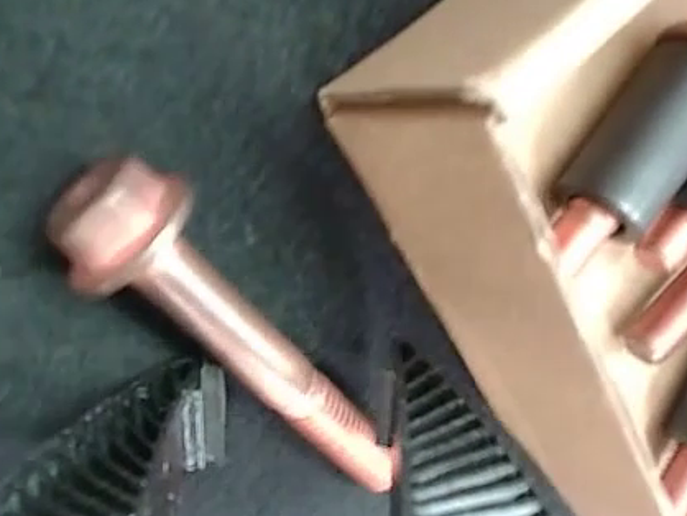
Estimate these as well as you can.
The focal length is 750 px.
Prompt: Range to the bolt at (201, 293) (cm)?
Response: 11.5 centimetres.

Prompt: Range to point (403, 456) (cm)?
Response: 9.8 centimetres.

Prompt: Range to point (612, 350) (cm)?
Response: 20.0 centimetres.

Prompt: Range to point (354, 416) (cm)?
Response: 14.8 centimetres.

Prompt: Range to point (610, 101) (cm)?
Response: 17.4 centimetres.

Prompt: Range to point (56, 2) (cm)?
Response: 10.4 centimetres.

